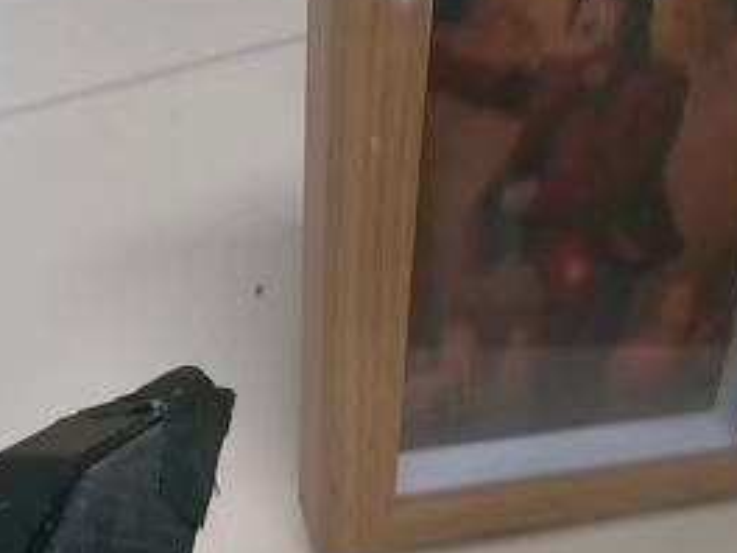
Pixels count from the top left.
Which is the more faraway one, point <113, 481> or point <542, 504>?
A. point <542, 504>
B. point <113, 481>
A.
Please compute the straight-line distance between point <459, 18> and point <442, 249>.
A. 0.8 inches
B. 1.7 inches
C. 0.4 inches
B.
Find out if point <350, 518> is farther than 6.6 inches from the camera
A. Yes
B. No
A.
